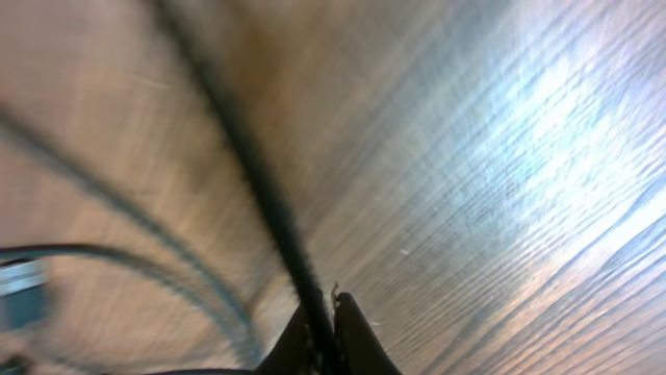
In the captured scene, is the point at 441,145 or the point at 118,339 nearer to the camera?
the point at 441,145

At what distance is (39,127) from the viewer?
0.106 m

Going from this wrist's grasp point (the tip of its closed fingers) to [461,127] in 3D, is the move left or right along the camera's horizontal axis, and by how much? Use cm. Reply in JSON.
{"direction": "right", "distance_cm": 3.9}

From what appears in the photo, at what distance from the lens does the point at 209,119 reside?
0.103 metres

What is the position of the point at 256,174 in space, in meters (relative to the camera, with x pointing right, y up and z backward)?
(-0.026, 0.005, -0.113)

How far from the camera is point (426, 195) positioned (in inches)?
4.53

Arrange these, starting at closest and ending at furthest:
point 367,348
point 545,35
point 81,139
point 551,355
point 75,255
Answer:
point 367,348
point 545,35
point 81,139
point 75,255
point 551,355

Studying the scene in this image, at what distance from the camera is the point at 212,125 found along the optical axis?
10.4 cm

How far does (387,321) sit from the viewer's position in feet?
0.493

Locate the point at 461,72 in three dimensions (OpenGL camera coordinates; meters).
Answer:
(0.035, 0.032, -0.094)

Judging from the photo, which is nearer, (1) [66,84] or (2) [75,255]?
(1) [66,84]

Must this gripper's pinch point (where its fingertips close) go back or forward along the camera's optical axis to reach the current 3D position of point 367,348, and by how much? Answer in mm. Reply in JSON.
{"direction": "back", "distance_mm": 33}

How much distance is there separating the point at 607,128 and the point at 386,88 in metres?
0.068

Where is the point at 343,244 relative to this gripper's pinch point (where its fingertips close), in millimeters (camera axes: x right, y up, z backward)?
(5, 13, -32)

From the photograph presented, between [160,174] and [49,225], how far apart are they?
0.180 ft

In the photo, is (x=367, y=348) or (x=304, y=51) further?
(x=304, y=51)

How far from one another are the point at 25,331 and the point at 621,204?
0.261 meters

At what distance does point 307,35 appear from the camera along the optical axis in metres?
0.090

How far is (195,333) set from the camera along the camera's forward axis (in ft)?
0.524

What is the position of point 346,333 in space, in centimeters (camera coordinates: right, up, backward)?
(0.2, -2.9, -6.7)

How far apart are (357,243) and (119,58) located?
0.096 m

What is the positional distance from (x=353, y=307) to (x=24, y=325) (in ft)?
0.579

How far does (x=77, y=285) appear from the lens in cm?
14.5

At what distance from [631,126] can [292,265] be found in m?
0.121

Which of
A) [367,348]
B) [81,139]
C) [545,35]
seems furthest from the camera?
[81,139]

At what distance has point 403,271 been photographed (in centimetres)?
13.4

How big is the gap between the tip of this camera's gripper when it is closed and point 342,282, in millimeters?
44
